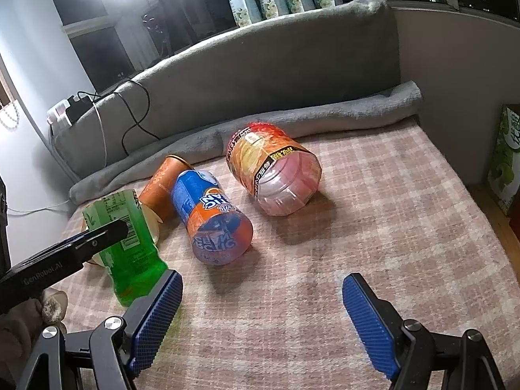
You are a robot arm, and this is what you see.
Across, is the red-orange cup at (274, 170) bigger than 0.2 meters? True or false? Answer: false
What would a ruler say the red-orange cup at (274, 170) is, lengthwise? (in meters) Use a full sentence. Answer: Judging from the image, the red-orange cup at (274, 170) is about 0.117 meters long.
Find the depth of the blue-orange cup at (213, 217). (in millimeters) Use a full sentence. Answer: Measured from the camera, the blue-orange cup at (213, 217) is 219 millimeters away.
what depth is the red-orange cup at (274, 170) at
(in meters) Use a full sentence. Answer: The camera is separated from the red-orange cup at (274, 170) by 0.233 meters.
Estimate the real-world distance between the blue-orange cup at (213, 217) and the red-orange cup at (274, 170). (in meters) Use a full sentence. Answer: The vector from the blue-orange cup at (213, 217) to the red-orange cup at (274, 170) has a length of 0.074 meters.
